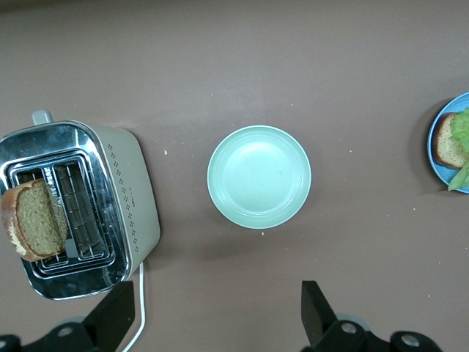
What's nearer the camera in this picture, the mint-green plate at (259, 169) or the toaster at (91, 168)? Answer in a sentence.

Comparing the mint-green plate at (259, 169) and the toaster at (91, 168), the smaller distance from the camera belongs to the toaster.

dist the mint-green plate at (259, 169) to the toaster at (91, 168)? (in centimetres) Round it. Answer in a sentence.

The mint-green plate at (259, 169) and the toaster at (91, 168) sit about 30 cm from each other.

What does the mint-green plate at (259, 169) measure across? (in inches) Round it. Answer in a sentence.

The mint-green plate at (259, 169) measures 8 in across.

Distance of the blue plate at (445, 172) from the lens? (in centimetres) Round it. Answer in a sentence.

In this image, the depth of the blue plate at (445, 172) is roughly 55 cm.

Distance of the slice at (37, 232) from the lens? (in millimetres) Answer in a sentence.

The camera sees the slice at (37, 232) at a depth of 367 mm.

